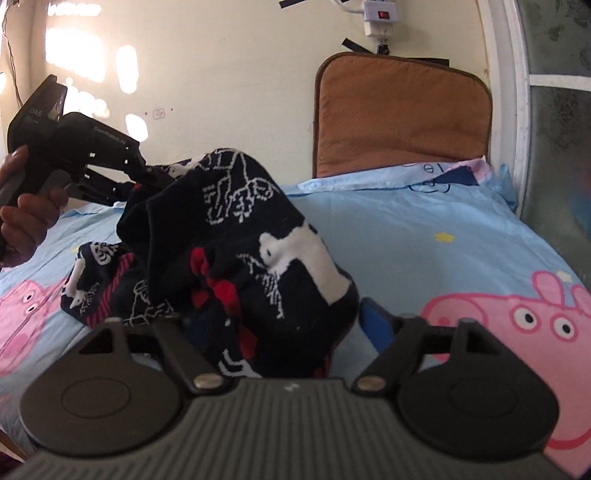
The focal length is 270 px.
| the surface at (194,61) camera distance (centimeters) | 49 |
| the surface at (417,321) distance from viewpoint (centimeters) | 9 |
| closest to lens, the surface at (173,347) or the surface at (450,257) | surface at (173,347) |
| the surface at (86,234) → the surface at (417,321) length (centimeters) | 58 |
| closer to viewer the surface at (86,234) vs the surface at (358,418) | surface at (358,418) |
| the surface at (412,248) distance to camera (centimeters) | 28 |
